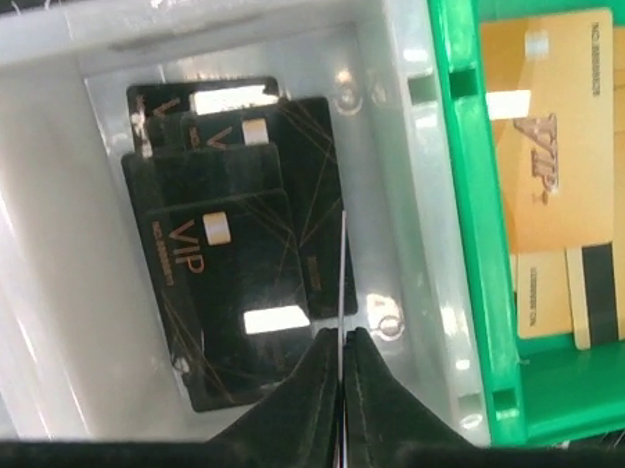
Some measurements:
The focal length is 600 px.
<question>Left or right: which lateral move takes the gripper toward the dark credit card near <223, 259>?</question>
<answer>Left</answer>
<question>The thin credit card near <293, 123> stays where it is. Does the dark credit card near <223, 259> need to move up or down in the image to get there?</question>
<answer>Up</answer>
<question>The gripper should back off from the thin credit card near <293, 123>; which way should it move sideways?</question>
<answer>Right</answer>
